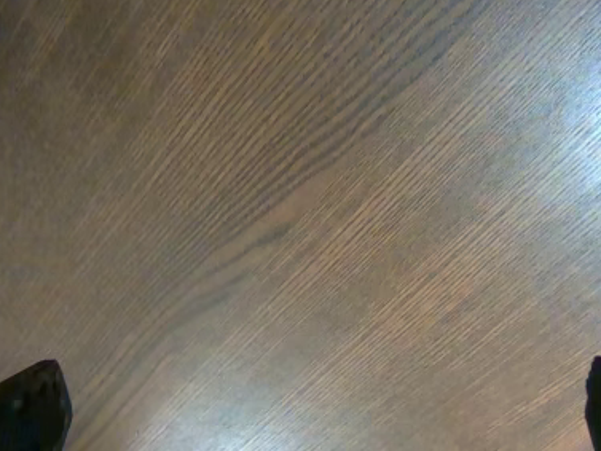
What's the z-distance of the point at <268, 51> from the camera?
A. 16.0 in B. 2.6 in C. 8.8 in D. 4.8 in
C
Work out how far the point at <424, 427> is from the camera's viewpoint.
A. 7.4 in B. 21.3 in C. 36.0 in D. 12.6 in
D
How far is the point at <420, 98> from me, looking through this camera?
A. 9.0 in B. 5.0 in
A
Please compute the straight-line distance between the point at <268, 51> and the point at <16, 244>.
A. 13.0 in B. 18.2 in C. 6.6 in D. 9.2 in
C
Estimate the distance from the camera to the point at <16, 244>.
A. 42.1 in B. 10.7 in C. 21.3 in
B
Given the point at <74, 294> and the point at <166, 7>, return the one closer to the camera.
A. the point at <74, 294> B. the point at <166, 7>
B
